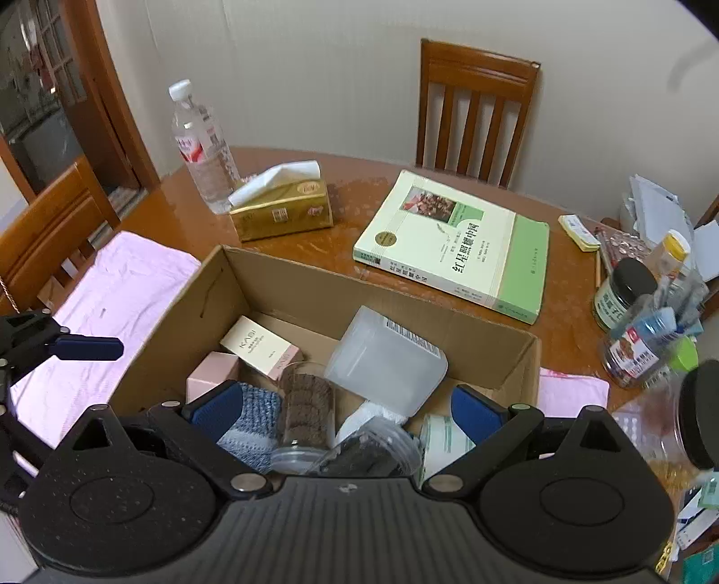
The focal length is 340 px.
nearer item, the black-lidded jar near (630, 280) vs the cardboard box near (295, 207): The black-lidded jar.
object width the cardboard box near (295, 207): 6 centimetres.
